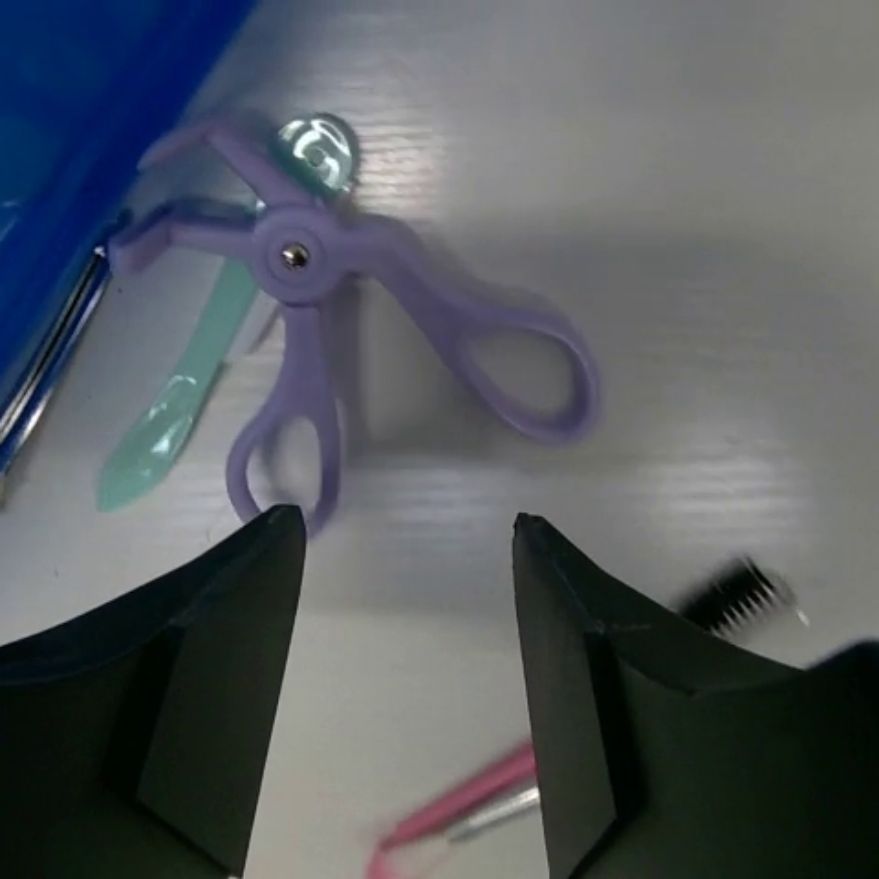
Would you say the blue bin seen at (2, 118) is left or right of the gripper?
Left, that's it.
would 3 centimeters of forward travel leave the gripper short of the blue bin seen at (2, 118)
no
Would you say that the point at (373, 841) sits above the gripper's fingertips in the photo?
No.
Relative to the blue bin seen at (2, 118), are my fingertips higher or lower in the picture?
The fingertips are lower in the picture.
